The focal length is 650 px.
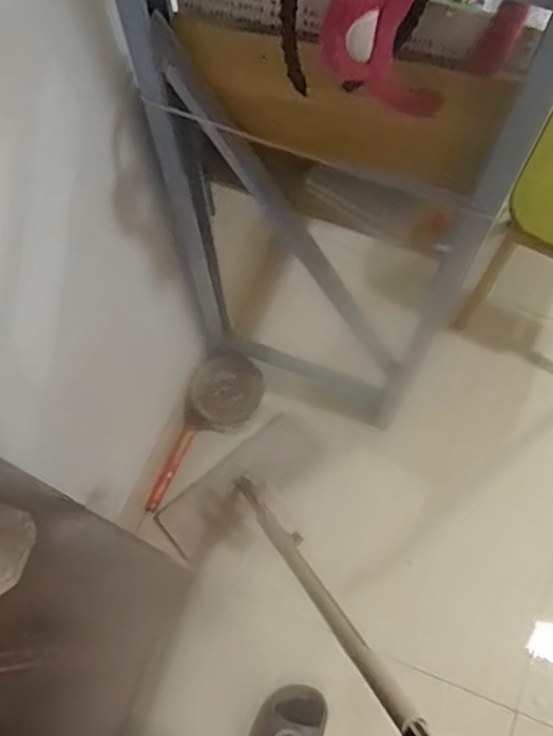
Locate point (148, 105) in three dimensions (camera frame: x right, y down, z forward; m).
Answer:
(-0.142, -0.290, 0.735)

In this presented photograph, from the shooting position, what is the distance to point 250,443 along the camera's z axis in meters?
1.39

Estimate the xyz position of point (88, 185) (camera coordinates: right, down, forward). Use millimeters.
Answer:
(-206, -199, 725)

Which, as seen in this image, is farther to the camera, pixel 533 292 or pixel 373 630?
pixel 533 292

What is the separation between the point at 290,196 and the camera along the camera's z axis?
0.86 meters

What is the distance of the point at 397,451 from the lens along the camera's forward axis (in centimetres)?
133.3

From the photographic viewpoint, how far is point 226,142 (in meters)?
0.75

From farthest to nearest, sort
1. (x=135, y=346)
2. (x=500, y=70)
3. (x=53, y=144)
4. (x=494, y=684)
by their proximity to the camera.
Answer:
(x=494, y=684)
(x=135, y=346)
(x=53, y=144)
(x=500, y=70)

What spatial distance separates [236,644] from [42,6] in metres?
1.08

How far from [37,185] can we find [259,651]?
0.95 meters

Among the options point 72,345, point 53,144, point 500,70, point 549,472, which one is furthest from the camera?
point 549,472

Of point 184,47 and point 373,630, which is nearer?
point 184,47

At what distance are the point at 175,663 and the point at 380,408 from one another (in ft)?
2.06

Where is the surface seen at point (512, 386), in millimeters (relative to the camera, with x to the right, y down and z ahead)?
(505, 41, 1393)

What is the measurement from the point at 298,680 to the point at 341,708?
9.1cm

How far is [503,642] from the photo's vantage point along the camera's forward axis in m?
1.24

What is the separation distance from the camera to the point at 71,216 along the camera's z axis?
720mm

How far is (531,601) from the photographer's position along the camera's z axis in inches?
49.39

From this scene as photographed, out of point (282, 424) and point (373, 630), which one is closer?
point (373, 630)

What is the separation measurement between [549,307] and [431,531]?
582mm

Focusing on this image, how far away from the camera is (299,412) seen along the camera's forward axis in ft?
4.57

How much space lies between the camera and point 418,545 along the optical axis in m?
1.29

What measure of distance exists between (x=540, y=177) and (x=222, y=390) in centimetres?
70.1
